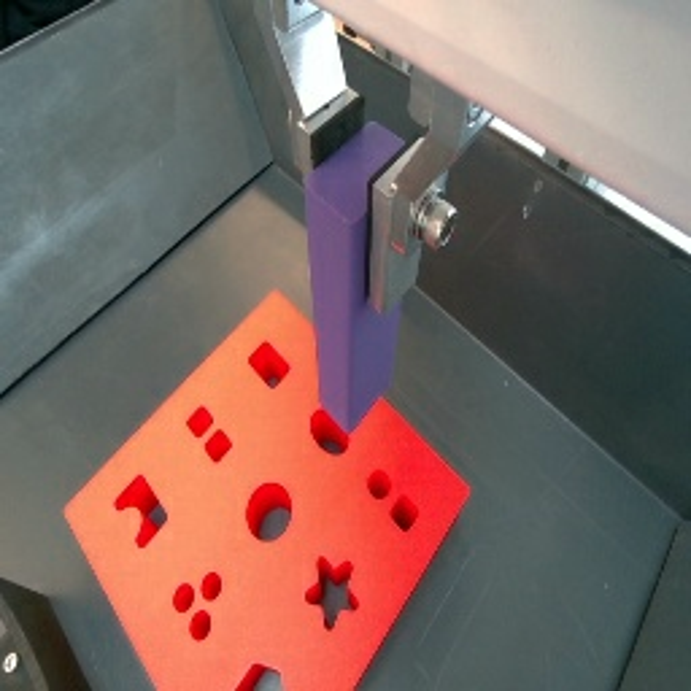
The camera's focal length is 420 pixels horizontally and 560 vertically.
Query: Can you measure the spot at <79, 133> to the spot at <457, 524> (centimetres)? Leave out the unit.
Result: 47.1
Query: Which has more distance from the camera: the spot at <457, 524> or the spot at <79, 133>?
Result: spot at <79, 133>
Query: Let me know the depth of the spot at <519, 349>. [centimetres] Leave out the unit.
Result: 41.5
